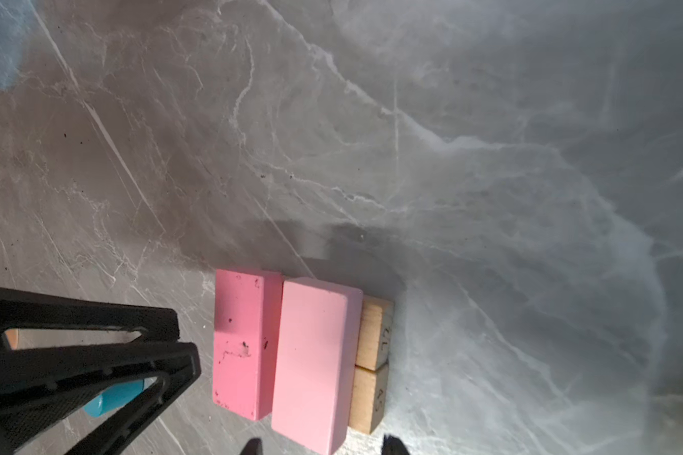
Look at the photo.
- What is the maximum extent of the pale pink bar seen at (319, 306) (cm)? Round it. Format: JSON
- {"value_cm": 6}
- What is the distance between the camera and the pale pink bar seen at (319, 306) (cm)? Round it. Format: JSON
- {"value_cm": 13}
